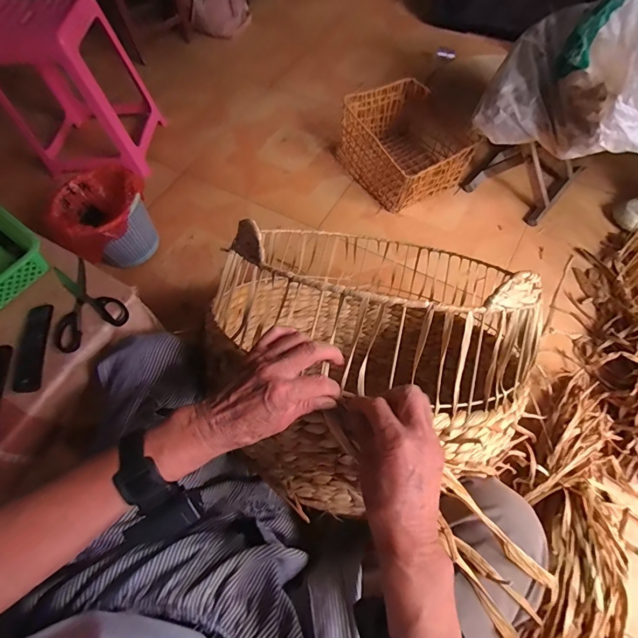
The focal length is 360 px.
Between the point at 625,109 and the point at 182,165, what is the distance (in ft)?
4.23

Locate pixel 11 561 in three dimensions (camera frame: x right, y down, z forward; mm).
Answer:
(-256, 202, 301)

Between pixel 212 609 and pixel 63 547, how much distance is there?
155 mm

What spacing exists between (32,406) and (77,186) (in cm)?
78.7

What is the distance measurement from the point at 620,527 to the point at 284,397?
0.82 m

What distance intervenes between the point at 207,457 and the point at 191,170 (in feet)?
4.08

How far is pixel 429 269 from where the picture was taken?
0.86m

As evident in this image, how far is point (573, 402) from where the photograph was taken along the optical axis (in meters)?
0.87

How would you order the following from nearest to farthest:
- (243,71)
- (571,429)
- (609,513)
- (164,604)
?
(164,604) < (609,513) < (571,429) < (243,71)

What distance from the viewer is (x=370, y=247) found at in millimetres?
850

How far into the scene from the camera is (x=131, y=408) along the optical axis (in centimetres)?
47.0

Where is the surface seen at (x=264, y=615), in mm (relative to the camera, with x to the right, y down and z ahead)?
(-56, 305, 372)

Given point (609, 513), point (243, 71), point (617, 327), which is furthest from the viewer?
point (243, 71)

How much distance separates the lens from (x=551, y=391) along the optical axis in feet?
2.98

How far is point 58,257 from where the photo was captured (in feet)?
2.27

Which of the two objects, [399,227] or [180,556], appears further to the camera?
[399,227]

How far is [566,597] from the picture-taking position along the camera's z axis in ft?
2.22

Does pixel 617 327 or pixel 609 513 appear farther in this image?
pixel 617 327

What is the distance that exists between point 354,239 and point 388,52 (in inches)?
49.10

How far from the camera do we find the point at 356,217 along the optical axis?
1211mm

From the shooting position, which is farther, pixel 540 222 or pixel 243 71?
pixel 243 71

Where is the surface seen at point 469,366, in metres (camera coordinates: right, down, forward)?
(0.173, 0.055, 0.417)

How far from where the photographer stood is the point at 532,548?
39.8cm
